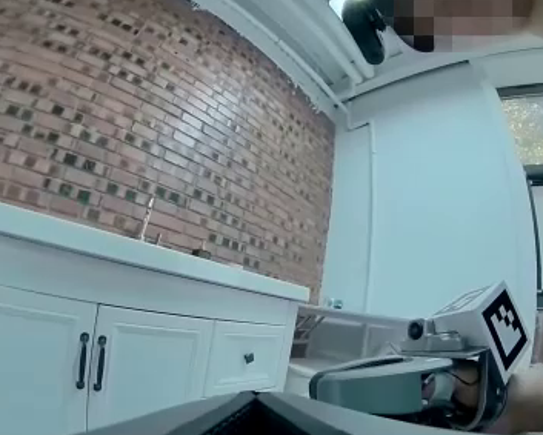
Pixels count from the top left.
Seen from the camera, point x=311, y=225 lies at a depth of 5.9ft.
The scene depth at point x=319, y=331 is 5.1ft.
In this image, the depth of point x=160, y=165 is roughly 3.4ft.
